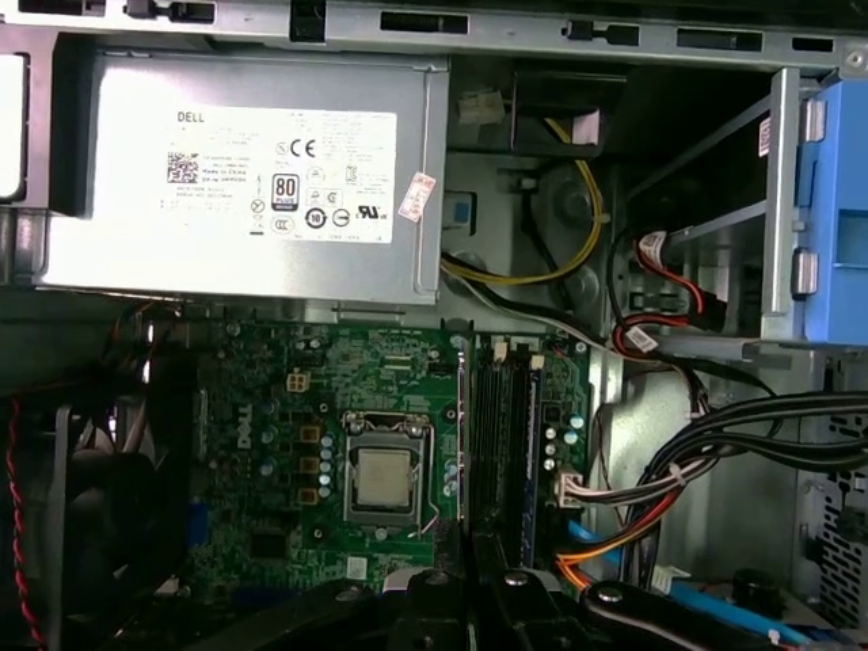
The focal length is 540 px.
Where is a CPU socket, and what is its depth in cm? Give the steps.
Pixel: (384, 464)
Opposite edges: (387, 414), (387, 526)
Apparent size = 526 - 414 = 112 px
Real size ≈ 6.5 cm
Distance = focal length × real size / apparent size = 540 × 6.5 / 112 = 31.3 cm
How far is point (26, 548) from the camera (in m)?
0.170
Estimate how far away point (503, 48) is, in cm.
16.5
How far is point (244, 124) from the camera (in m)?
0.173
